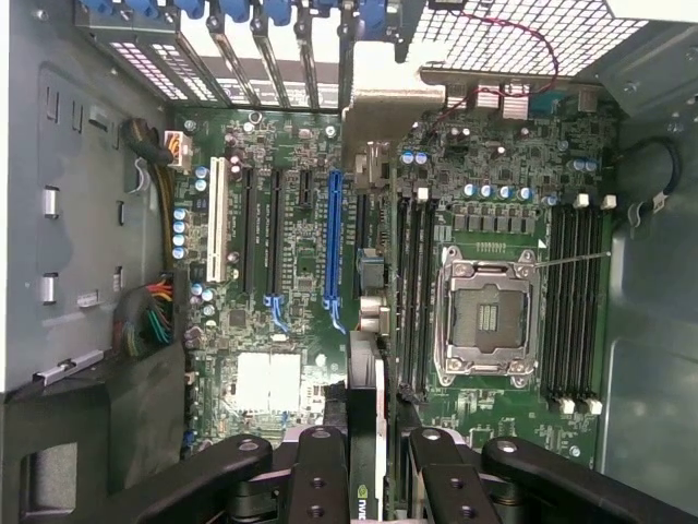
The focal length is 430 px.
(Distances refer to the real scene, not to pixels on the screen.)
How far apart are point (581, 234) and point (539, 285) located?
0.157ft

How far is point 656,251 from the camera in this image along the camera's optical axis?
0.901 feet

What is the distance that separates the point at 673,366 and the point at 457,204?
0.166 m

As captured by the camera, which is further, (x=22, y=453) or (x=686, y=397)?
(x=686, y=397)

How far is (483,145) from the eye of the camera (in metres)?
0.310

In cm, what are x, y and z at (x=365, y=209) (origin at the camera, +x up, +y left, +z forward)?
(4.1, -1.3, 30.8)

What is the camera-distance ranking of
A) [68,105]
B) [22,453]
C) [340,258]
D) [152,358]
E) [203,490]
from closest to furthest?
1. [203,490]
2. [22,453]
3. [68,105]
4. [152,358]
5. [340,258]

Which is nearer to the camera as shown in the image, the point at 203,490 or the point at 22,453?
the point at 203,490

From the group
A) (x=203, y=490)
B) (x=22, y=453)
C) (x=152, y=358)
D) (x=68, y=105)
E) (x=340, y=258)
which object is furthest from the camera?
(x=340, y=258)

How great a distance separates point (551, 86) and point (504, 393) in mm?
219

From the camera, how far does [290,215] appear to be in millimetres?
308

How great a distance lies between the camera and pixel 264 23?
19.6 cm

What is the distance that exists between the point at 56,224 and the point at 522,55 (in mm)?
260

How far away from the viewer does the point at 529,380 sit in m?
0.318

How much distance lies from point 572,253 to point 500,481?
259 mm

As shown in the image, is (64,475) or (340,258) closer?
(64,475)

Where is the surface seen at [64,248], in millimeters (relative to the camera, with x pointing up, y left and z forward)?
(9, 132, 199)

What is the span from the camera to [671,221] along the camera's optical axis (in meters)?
0.263

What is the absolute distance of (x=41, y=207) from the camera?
0.182 meters

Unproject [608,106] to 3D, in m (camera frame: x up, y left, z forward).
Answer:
(0.118, -0.190, 0.311)

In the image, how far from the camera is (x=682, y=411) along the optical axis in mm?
247

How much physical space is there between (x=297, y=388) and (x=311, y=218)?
4.81 inches

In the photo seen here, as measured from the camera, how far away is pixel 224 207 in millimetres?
300
